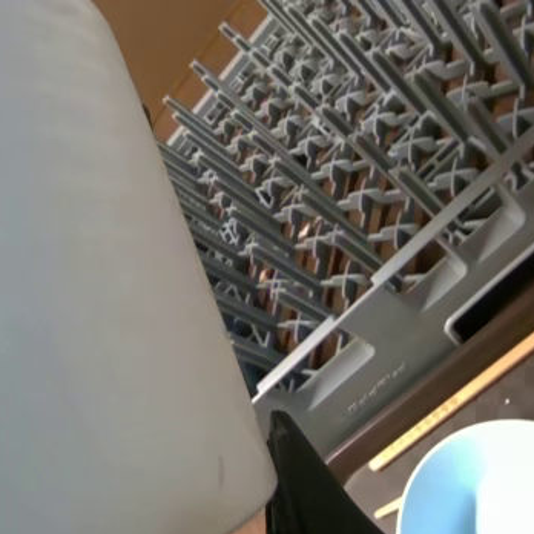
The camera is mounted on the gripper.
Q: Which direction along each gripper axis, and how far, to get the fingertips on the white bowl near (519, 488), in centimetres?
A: Go 15.9 cm right, 13.7 cm down and 11.7 cm forward.
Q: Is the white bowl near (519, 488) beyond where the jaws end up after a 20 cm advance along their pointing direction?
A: nope
